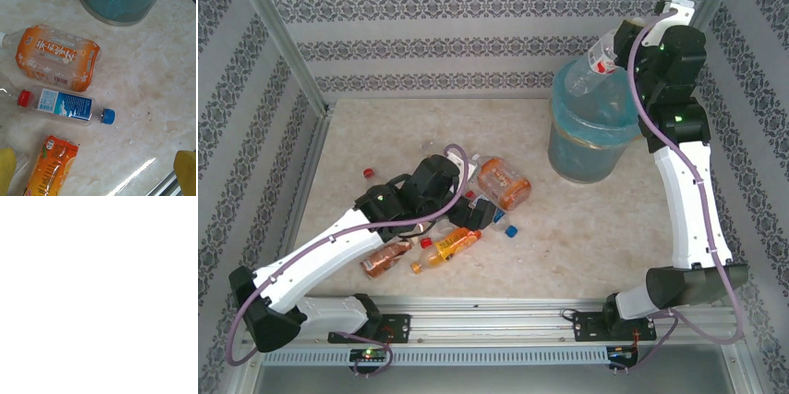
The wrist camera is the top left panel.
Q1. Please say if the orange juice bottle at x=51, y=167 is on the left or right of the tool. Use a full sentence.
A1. The orange juice bottle at x=51, y=167 lies to the gripper's left.

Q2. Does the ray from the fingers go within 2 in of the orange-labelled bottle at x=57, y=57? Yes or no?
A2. no

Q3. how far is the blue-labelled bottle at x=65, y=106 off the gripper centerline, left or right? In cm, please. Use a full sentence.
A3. The sideways correction needed to align the end effector with the blue-labelled bottle at x=65, y=106 is 5.1 cm to the left.

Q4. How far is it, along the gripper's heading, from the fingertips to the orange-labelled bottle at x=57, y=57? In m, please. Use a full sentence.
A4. To be level with the orange-labelled bottle at x=57, y=57, the gripper must still advance 0.219 m.

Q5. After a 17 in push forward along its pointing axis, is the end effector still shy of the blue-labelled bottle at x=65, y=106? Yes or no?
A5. no

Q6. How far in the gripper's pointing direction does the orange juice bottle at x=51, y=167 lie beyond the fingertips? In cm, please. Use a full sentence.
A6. Depth-wise, along the approach, the orange juice bottle at x=51, y=167 lies in front of the fingers by 10.6 cm.

